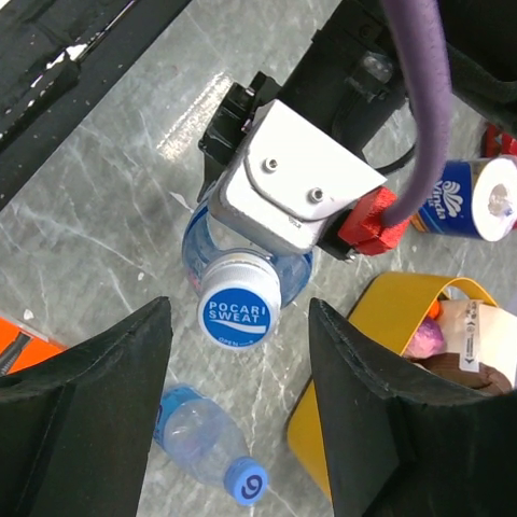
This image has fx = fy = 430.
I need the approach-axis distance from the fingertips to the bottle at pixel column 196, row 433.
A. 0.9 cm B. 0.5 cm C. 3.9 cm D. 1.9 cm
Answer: C. 3.9 cm
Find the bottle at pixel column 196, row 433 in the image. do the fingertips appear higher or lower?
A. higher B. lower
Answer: A. higher
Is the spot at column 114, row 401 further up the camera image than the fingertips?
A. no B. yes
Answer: A. no
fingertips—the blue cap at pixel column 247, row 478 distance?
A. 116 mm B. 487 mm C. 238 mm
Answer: C. 238 mm
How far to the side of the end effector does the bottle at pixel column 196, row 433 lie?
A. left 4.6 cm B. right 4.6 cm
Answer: A. left 4.6 cm
